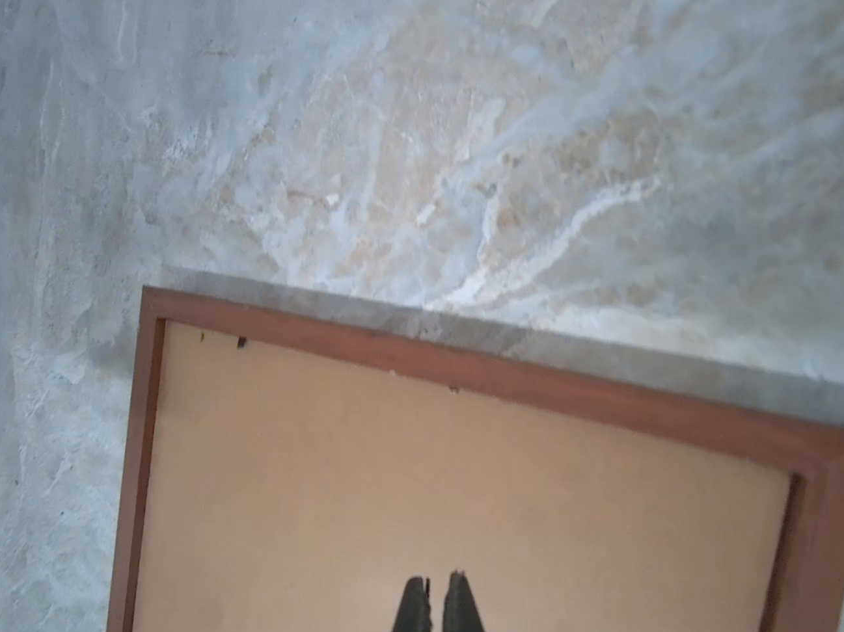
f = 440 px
Question: Give the horizontal offset in the image from the fingertips to the brown backing board at (827, 456). Give it in metres.
Answer: Something like 0.118 m right.

Question: Forward distance along the approach axis, fingertips to the brown backing board at (827, 456) (metres)?
Answer: I'd say 0.042 m.

